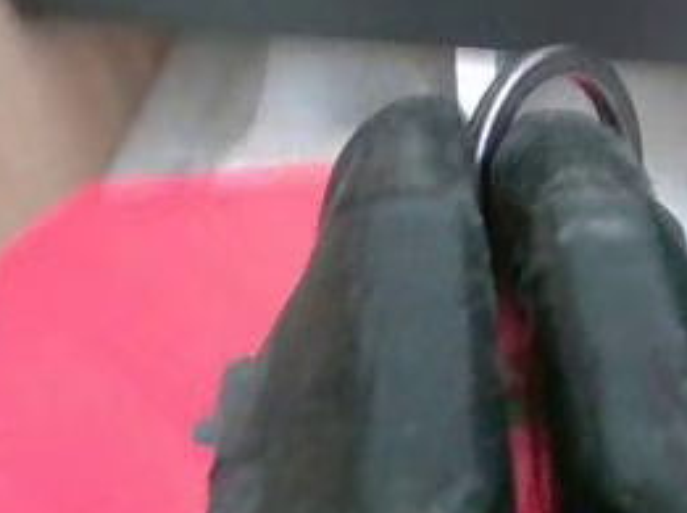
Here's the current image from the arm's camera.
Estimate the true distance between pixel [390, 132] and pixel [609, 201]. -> 2 centimetres.
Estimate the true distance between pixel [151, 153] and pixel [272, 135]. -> 13 centimetres.
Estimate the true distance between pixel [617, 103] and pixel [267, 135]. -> 100 centimetres.
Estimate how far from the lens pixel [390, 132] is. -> 8 centimetres.
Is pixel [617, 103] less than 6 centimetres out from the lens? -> No.
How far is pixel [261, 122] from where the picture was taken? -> 112 centimetres.
